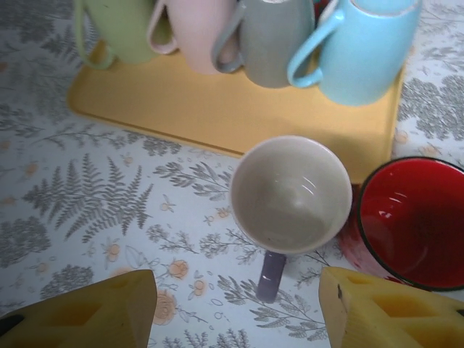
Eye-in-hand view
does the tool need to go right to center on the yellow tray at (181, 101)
no
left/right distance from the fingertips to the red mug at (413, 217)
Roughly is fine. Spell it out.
six inches to the right
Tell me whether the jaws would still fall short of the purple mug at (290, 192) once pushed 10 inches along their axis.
no
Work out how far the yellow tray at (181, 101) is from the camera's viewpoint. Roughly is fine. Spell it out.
thirteen inches
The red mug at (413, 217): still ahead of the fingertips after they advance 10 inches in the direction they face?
no
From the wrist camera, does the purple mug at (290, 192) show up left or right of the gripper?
right
